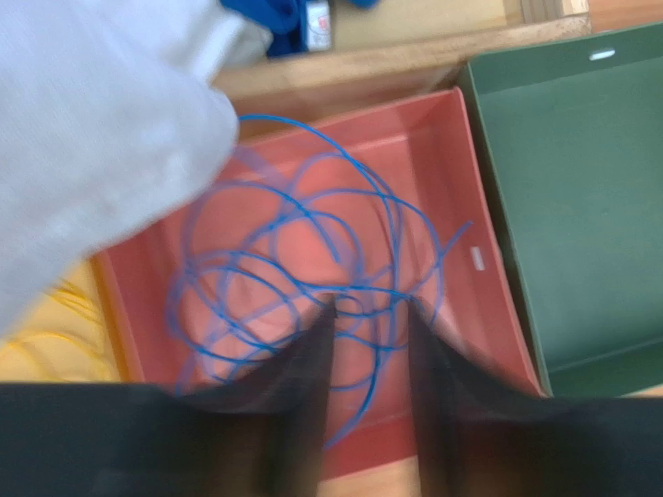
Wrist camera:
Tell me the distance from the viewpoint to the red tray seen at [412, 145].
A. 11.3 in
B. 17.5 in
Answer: A. 11.3 in
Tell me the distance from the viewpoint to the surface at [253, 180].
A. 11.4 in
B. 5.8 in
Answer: A. 11.4 in
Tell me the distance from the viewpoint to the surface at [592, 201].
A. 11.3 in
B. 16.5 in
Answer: A. 11.3 in
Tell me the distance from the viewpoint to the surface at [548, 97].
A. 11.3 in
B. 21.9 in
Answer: A. 11.3 in
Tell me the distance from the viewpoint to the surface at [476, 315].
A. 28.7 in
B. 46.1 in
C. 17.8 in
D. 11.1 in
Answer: D. 11.1 in
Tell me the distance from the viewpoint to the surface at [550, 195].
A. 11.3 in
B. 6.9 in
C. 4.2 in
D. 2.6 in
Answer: A. 11.3 in
